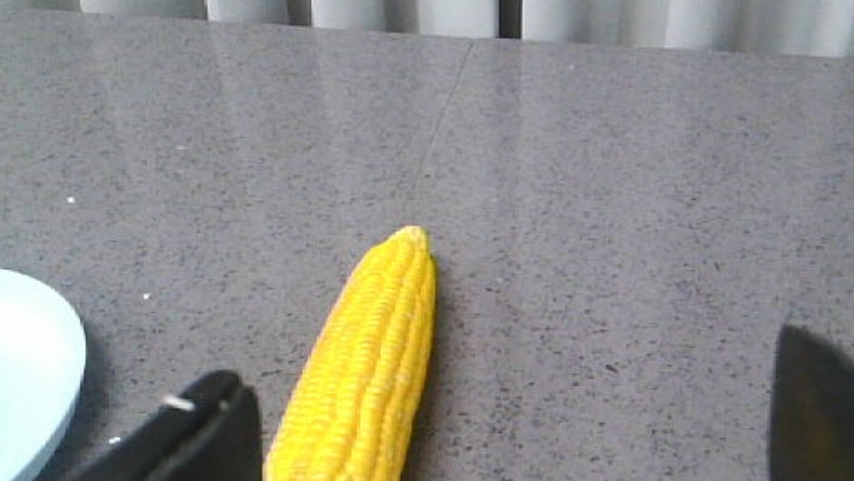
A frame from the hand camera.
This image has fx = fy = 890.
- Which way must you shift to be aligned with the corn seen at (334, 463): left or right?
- Left
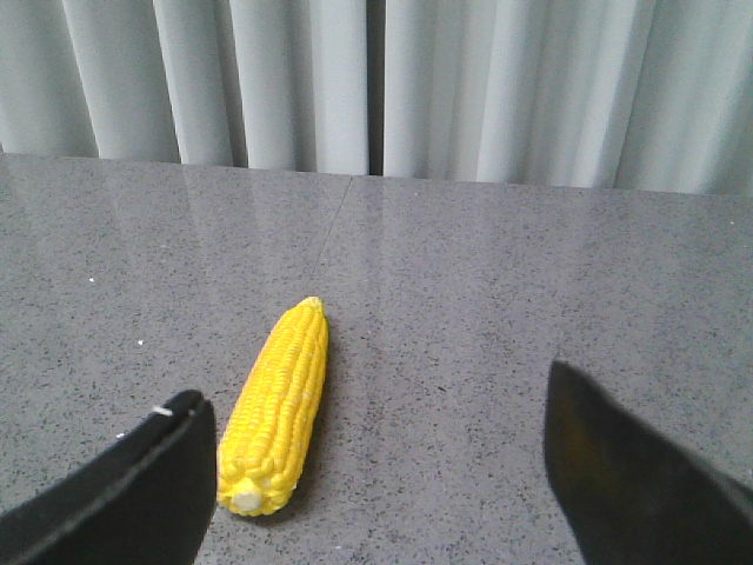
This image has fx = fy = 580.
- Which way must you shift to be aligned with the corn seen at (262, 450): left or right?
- Left
